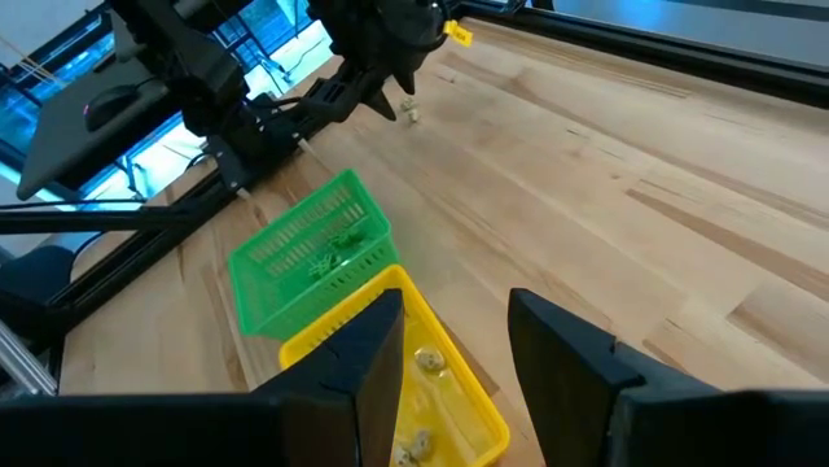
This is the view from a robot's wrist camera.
> Should the end effector go left or right so it's aligned with the green basket @ (317, 253)?
A: right B: left
B
> How far must you still advance to be level with the yellow basket @ (447, 406)?
A: 2cm B: 7cm C: 14cm D: 4cm
C
> Along the gripper's forward direction, how far do the fingertips have left to the green basket @ (317, 253)?
A: 31cm B: 18cm
A
